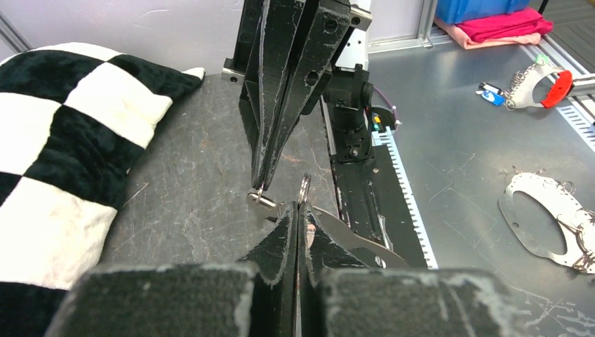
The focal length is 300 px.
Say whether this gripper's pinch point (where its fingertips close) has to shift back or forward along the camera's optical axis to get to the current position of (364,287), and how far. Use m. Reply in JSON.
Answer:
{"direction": "back", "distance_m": 0.117}

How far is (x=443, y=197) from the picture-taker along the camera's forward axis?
516 millimetres

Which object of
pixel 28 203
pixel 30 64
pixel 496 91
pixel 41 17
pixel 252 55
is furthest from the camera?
pixel 41 17

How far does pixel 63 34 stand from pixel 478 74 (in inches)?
39.80

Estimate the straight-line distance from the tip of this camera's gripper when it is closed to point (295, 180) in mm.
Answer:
423

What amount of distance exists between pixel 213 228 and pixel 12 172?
298mm

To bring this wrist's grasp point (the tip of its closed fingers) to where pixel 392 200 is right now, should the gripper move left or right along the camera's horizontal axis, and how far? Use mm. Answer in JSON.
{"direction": "right", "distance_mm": 157}

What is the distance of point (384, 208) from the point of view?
514 mm

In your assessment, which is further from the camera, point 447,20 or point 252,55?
point 447,20

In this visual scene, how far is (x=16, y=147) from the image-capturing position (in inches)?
17.95

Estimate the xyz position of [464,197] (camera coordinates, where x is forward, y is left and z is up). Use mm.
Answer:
(511, -275, -48)

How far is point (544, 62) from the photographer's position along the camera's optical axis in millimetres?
666

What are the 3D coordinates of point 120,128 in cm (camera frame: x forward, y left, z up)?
(56.4, 34.1, 7.6)

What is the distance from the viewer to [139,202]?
0.580 meters

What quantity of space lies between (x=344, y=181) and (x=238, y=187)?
20.0 cm

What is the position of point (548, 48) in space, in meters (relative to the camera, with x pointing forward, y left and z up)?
(0.727, -0.596, 0.294)

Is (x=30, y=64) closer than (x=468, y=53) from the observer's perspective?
Yes

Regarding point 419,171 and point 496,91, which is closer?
point 419,171

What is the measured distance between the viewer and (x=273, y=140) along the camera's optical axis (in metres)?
0.198

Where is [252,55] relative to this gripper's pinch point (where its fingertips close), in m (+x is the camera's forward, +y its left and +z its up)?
(0.056, 0.032, 0.096)

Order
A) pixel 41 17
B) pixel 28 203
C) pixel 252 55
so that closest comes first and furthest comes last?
pixel 252 55 < pixel 28 203 < pixel 41 17

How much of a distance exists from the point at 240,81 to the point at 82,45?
2.010 feet

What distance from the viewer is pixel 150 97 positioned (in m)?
0.635

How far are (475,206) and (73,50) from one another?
82.1cm

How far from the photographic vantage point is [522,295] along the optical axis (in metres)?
0.410

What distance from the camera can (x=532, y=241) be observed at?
452mm

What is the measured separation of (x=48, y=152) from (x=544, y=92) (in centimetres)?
94.0
